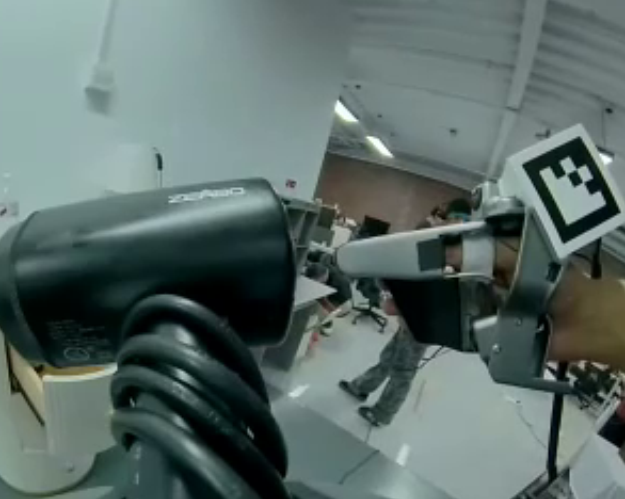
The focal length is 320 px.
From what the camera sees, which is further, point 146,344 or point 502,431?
point 502,431

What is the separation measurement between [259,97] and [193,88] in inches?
19.67

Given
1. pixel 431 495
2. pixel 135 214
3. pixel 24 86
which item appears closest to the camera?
pixel 135 214

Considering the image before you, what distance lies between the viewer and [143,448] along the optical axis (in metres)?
0.076

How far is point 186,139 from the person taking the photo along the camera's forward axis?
55.29 inches

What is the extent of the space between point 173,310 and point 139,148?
3.673ft

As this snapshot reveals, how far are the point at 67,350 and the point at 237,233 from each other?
8.3cm

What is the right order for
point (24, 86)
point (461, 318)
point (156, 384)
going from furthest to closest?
point (24, 86) > point (461, 318) > point (156, 384)

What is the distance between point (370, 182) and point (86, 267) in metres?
6.278

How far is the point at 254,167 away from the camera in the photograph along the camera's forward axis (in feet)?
6.328

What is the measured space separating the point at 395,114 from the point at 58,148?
4590 millimetres

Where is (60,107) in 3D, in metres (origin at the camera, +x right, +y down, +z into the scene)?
(-0.773, -0.527, 0.853)

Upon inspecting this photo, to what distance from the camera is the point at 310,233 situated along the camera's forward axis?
2619 mm

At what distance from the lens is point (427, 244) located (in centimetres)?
23.5

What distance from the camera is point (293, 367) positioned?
8.165ft

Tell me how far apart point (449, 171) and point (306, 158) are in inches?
167.73

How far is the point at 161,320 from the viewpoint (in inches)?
3.90

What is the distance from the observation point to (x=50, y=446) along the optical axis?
0.387 m

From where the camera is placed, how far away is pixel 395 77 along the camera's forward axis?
3.346 meters

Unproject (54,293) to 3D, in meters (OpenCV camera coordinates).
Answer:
(-0.093, 0.012, 0.093)

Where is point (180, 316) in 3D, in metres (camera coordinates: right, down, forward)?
(-0.043, 0.022, 0.099)

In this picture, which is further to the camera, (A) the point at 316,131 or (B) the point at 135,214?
(A) the point at 316,131

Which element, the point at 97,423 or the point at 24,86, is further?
the point at 24,86
